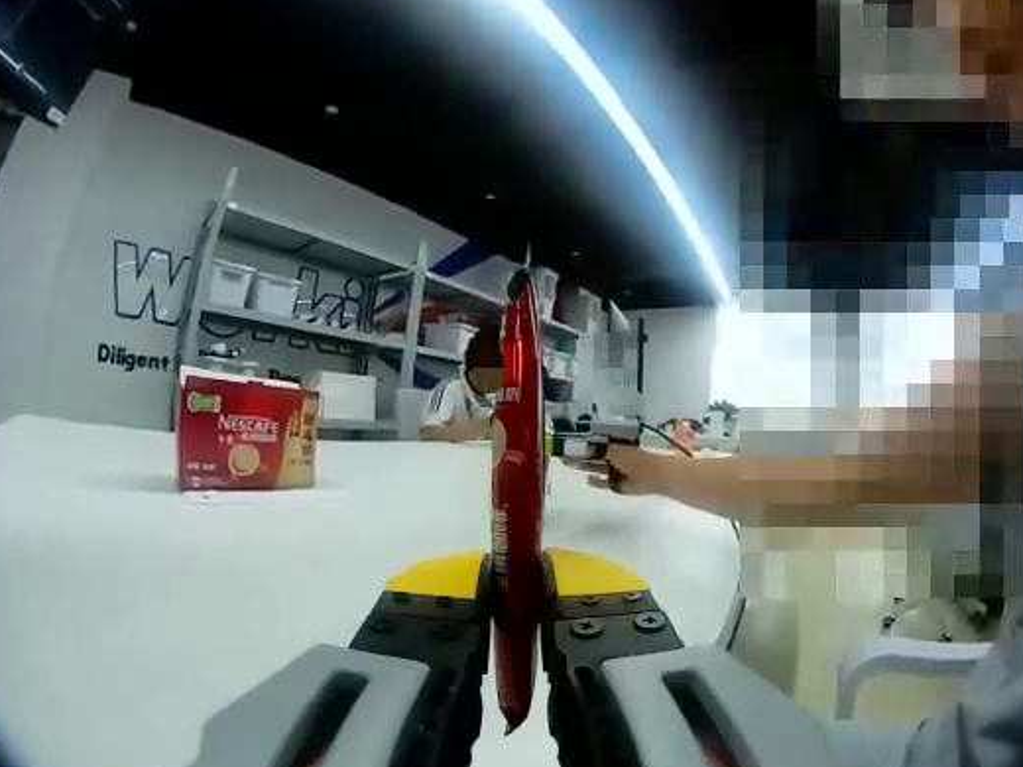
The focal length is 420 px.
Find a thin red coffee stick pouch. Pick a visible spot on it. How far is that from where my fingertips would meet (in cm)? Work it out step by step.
Where the fingertips would meet: pixel (519, 521), depth: about 12.4 cm
Thin red coffee stick pouch: pixel (514, 494), depth: about 9.6 cm
Forward = object depth - fingertip depth = 9.6 - 12.4 = -2.8 cm
Right of the fingertips: about -0.1 cm
Down from the fingertips: about -1.8 cm
Straight-line distance = sqrt(forward^2 + right^2 + down^2) = sqrt((-2.8)^2 + (-0.1)^2 + (-1.8)^2) = 3.3 cm
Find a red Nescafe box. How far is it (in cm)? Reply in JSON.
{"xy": [242, 429], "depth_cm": 52.1}
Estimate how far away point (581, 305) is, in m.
5.032
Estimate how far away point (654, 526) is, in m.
0.607
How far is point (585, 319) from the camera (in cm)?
505.3
